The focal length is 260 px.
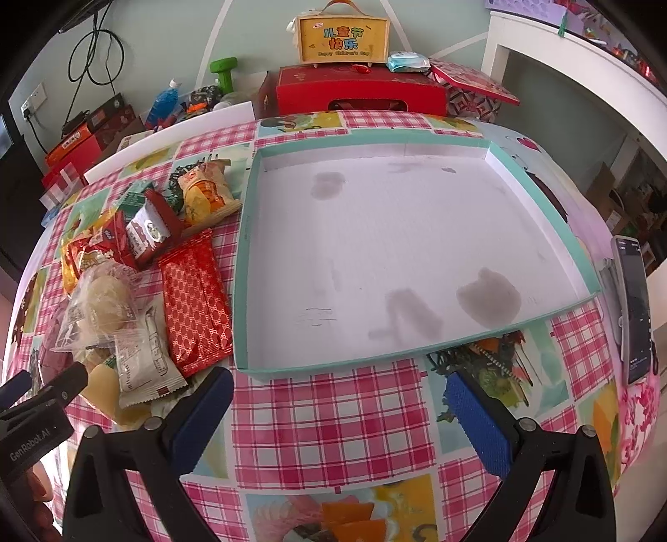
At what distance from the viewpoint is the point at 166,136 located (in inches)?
12.23

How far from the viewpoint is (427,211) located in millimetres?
217

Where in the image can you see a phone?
(636, 309)

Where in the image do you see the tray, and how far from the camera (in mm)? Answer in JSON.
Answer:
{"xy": [246, 259], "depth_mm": 176}

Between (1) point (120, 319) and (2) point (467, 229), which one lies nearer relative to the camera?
(1) point (120, 319)

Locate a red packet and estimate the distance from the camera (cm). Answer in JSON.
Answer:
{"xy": [194, 304], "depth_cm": 17.0}

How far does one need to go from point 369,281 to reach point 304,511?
16.3 centimetres

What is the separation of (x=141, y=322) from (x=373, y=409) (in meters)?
0.18

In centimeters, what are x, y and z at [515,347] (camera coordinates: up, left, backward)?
(-3.9, -13.2, -15.5)

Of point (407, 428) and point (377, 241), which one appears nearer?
point (407, 428)

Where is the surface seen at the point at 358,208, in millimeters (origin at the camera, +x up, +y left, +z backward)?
(77, -18, -221)

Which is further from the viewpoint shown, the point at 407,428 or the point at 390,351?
the point at 390,351

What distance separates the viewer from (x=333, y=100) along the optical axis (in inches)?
14.56

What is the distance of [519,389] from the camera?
14.0 centimetres

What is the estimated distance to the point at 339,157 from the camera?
0.849ft

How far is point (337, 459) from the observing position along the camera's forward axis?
0.427 ft

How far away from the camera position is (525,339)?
0.514 ft

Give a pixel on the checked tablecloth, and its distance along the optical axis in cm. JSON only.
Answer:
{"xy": [334, 417], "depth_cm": 14.4}

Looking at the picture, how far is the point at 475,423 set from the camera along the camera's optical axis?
0.249 ft

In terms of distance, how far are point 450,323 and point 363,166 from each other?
188mm

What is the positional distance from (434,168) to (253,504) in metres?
0.35
